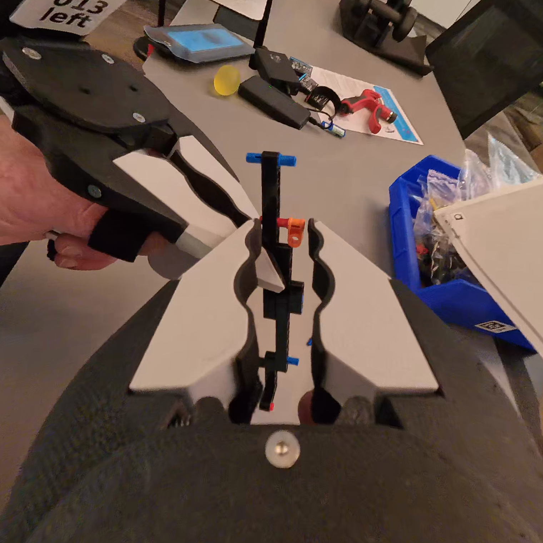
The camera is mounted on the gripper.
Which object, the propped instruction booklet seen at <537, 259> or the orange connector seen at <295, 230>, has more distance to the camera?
The propped instruction booklet is more distant.
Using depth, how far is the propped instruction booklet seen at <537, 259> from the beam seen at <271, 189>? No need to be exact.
I get 24 centimeters.
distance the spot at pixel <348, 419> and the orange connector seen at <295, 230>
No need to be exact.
Close to 10 centimeters.
